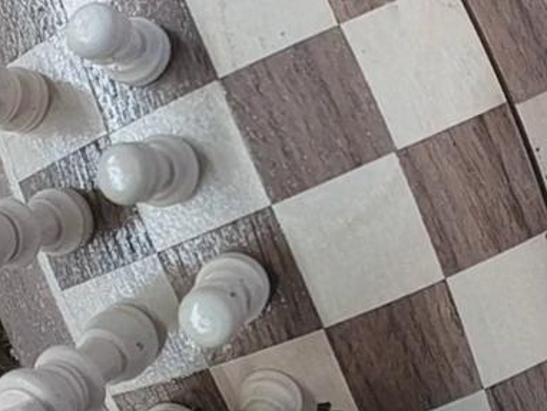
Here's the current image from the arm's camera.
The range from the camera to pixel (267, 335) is 11.1 cm.
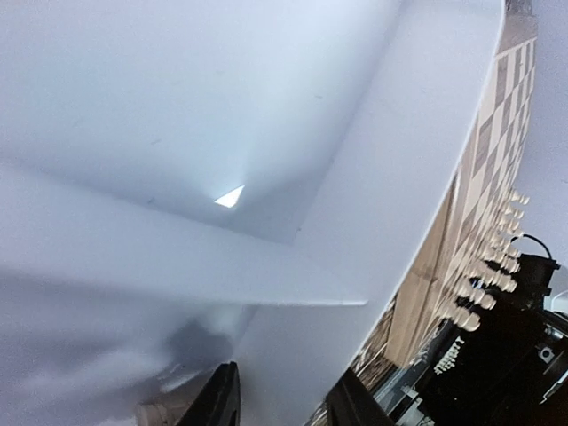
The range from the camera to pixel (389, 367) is 31.8 cm.
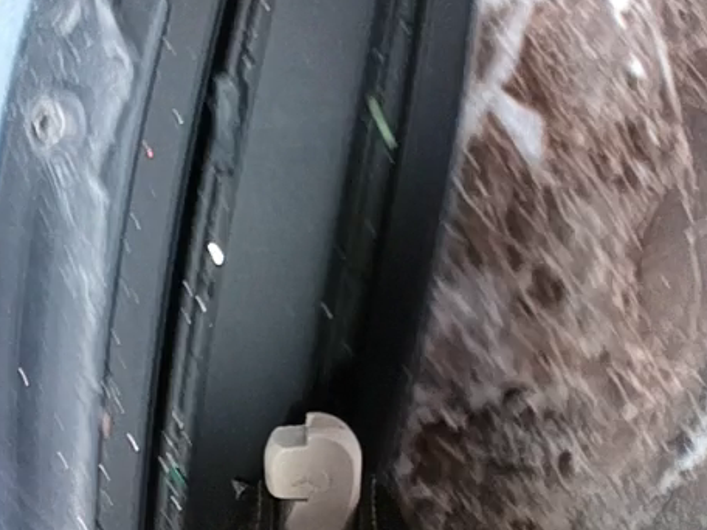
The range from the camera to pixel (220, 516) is 9.8 cm.
